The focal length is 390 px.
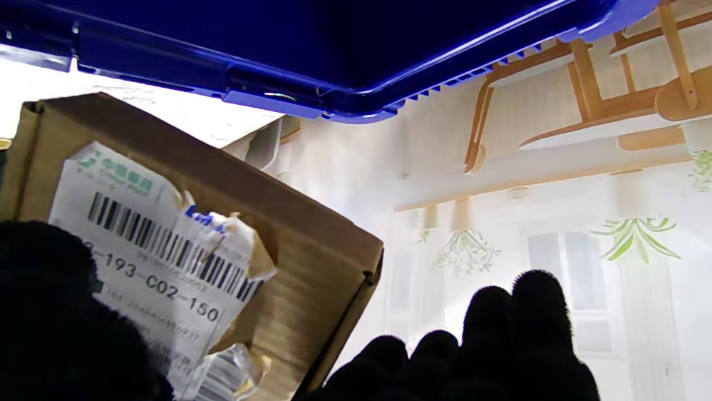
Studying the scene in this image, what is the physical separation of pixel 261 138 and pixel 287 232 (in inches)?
31.21

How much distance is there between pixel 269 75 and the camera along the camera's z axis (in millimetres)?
242

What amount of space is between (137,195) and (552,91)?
54.9 centimetres

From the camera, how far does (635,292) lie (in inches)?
16.76

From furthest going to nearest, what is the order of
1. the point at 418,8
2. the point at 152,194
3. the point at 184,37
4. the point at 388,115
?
the point at 388,115 > the point at 418,8 > the point at 184,37 > the point at 152,194

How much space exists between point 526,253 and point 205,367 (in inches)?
17.87

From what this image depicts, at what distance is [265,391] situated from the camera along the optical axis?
13.7 cm

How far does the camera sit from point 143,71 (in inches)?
7.81

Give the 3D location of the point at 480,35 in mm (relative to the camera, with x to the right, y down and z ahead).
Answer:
(69, -91, 212)

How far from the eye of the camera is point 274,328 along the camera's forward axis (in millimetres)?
132

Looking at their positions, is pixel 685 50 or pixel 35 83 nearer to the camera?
pixel 685 50

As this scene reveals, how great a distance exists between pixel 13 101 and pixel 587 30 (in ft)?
2.373

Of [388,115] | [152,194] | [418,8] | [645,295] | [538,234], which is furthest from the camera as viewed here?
[538,234]

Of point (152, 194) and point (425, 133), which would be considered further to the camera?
point (425, 133)

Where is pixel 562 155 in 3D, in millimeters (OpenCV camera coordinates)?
(269, -59, 493)

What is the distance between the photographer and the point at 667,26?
44.5 centimetres

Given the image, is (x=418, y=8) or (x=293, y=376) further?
(x=418, y=8)

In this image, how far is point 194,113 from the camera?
676 mm

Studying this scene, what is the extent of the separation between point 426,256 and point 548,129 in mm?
249

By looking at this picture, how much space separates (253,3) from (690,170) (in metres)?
0.472

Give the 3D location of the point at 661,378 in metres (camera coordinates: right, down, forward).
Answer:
(0.335, 0.195, 0.404)

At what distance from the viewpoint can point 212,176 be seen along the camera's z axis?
126mm

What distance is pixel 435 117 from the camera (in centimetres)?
65.6
